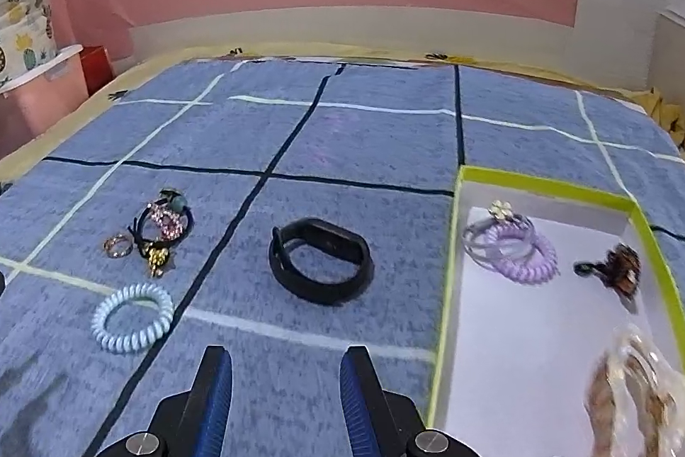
### Find the true width of the black wristband located at [311, 231].
[A] 13.4 centimetres
[B] 6.6 centimetres
[B]

### What distance separates the pineapple bag from the camera?
[A] 106.9 centimetres
[B] 338.7 centimetres
[C] 190.3 centimetres
[D] 60.1 centimetres
[A]

